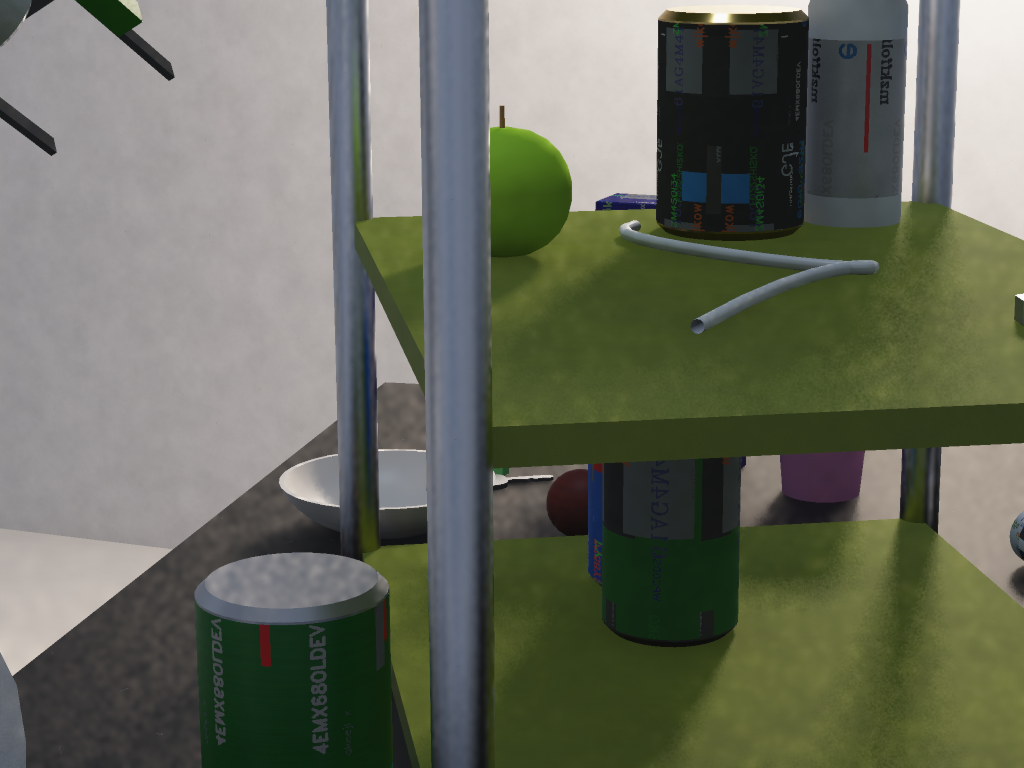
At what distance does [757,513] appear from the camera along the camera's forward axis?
126.0 centimetres

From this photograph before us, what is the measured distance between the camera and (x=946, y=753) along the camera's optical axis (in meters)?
0.881

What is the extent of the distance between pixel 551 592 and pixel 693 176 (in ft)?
0.736

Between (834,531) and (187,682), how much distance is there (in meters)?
0.382

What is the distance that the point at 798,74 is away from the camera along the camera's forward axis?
1.029 metres

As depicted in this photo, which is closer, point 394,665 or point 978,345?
point 978,345

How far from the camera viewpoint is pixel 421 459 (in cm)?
129.2

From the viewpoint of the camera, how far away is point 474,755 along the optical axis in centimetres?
70.6

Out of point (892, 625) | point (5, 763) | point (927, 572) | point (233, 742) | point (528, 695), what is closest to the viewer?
point (5, 763)

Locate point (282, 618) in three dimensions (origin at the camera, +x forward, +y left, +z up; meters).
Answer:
(0.774, 0.084, -0.086)

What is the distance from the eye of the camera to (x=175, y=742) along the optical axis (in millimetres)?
933

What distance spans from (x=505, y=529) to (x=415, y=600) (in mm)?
170

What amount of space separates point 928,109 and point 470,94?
542 millimetres

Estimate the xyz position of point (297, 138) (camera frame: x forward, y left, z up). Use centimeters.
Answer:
(367.2, 37.2, 42.6)

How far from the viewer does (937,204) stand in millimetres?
1146

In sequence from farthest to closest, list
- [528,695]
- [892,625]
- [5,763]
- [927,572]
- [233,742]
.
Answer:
[927,572], [892,625], [528,695], [233,742], [5,763]

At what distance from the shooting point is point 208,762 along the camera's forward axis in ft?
2.641

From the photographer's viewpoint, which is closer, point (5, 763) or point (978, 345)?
point (5, 763)

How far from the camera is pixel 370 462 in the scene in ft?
3.729

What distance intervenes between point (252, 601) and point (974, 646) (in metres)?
0.386

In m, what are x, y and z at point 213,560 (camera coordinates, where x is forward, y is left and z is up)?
(1.180, 0.167, -0.098)

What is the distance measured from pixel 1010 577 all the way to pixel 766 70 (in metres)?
0.321

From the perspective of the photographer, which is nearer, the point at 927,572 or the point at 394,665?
the point at 394,665
